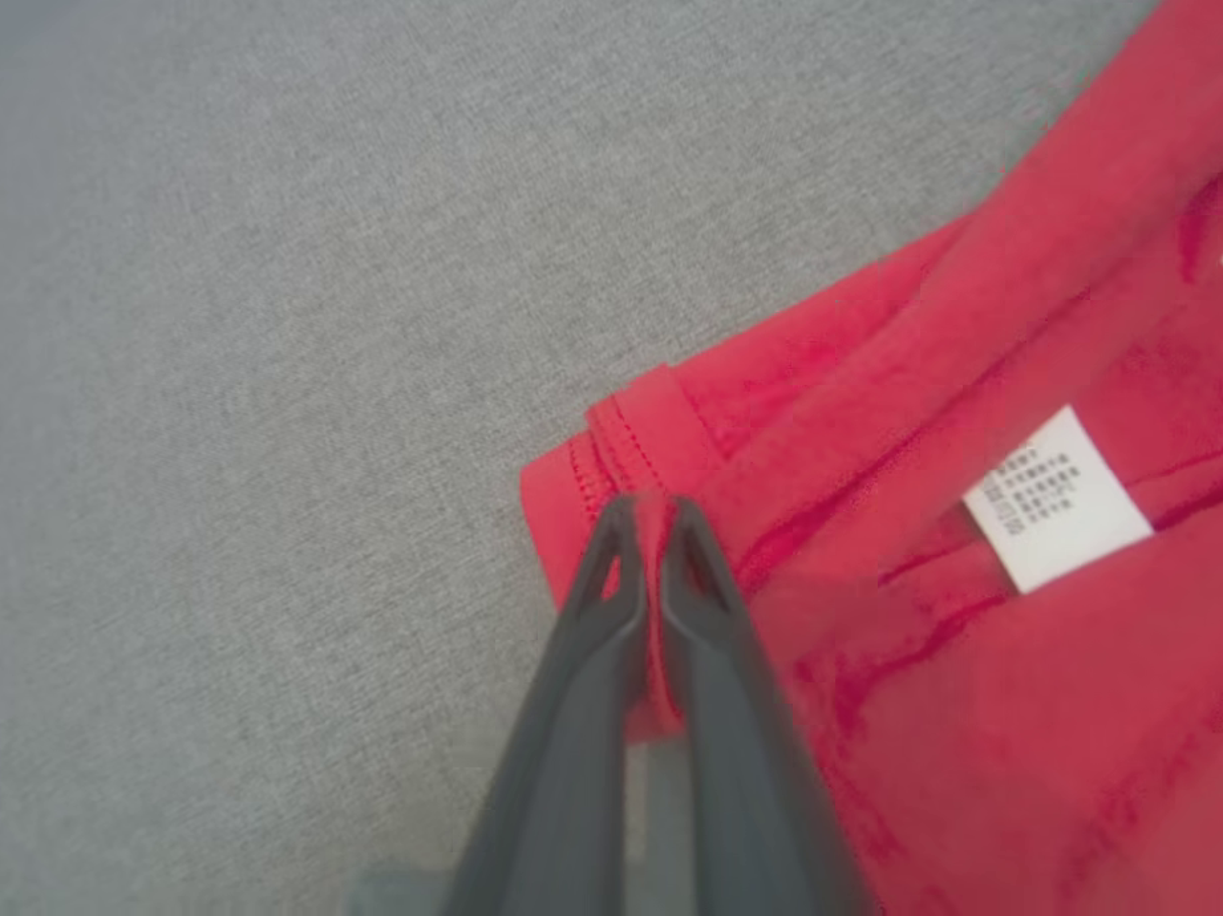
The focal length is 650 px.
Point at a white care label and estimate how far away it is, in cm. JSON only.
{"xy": [1059, 499], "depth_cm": 11.8}
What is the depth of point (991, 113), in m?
0.143
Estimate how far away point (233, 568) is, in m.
0.144
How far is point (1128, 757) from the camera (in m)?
0.107
